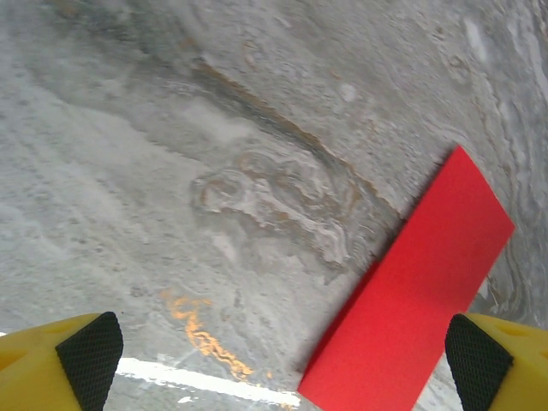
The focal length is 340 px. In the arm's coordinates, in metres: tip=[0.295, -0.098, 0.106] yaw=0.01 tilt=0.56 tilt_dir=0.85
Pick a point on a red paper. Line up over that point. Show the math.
Red paper: at (373, 360)
Spot straight below the gripper: (216, 264)
Offset right in the picture: about 0.102 m
Offset up in the picture: about -0.072 m
Picture right, in the arm's axes = (cos(yaw), sin(yaw)) = (cos(0.01), sin(0.01)) = (1.000, 0.010)
Picture up, in the arm's axes = (-sin(yaw), cos(yaw)) = (-0.010, 1.000)
Move = offset right * picture right + offset up * picture up = 0.102 * (1.000, 0.010) + (-0.072) * (-0.010, 1.000) = (0.103, -0.071) m
Target = tip + move = (0.295, -0.098) + (0.103, -0.071) = (0.398, -0.169) m
Distance to move = sqrt(0.103^2 + (-0.071)^2) = 0.125 m
Already lined up (within 0.02 m)? 0.125 >= 0.02, so no
